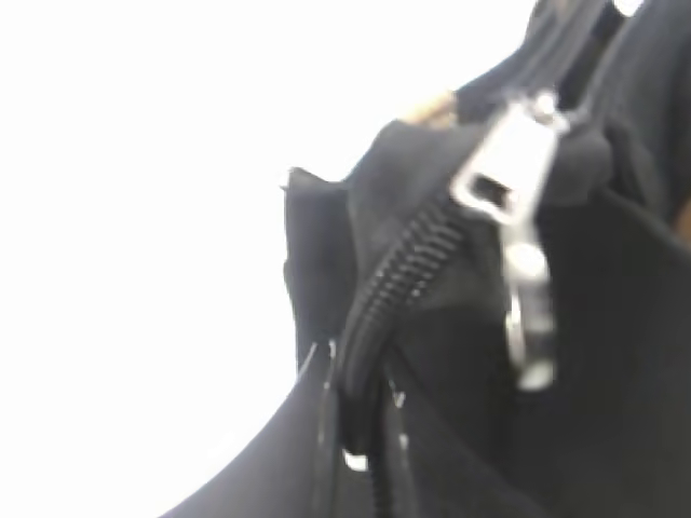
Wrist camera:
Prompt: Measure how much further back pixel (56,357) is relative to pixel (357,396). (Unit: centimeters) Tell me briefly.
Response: 17.8 centimeters behind.

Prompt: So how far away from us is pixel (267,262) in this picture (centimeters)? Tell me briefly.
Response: About 32.3 centimeters.

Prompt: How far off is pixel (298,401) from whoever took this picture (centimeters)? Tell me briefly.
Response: Roughly 9.1 centimeters from the viewpoint.

